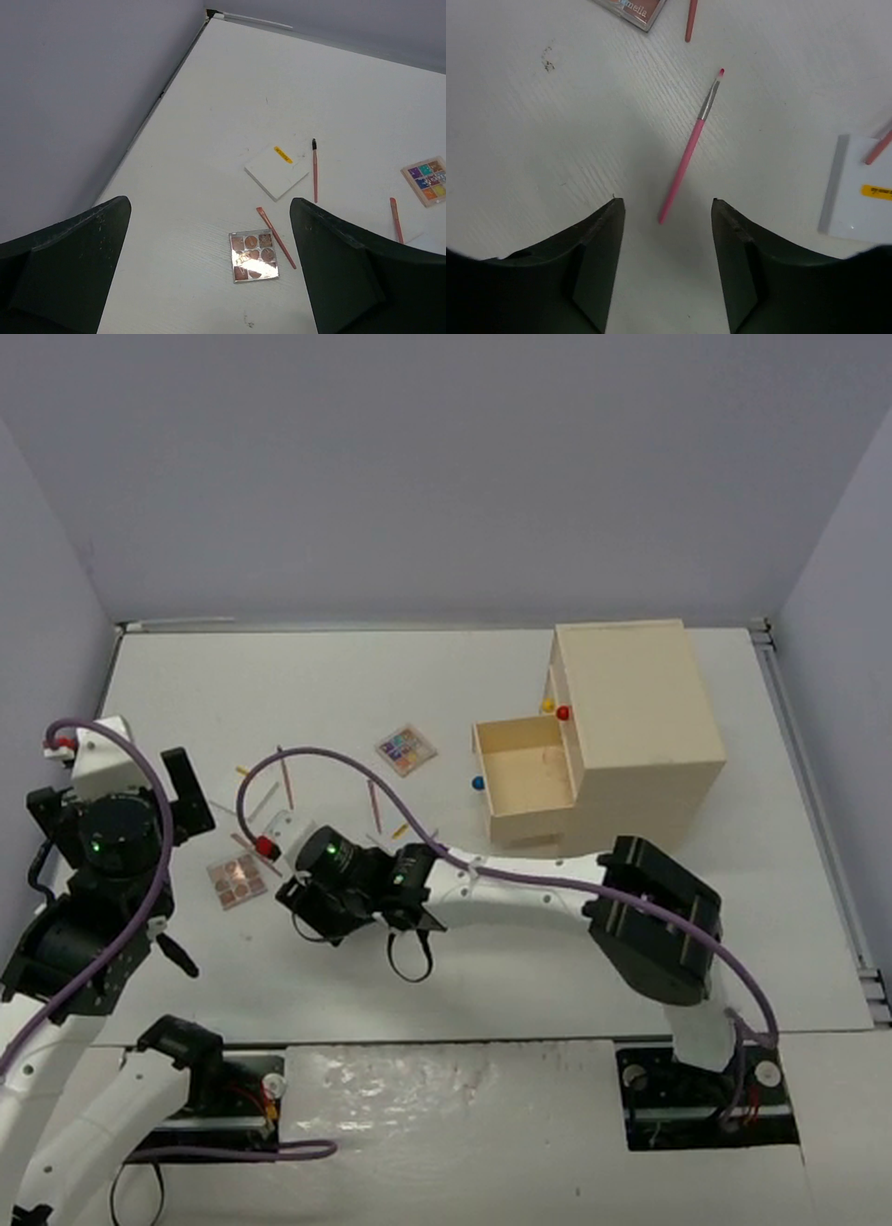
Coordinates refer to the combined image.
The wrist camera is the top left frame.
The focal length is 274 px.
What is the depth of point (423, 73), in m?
0.539
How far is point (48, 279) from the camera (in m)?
0.080
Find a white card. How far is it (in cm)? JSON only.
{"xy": [276, 171], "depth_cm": 44.5}
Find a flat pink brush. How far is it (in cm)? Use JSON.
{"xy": [276, 237], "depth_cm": 40.7}
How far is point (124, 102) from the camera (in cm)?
48.3
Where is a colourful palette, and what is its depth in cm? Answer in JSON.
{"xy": [426, 180], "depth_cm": 43.6}
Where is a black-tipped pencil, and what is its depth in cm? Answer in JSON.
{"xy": [314, 171], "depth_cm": 45.2}
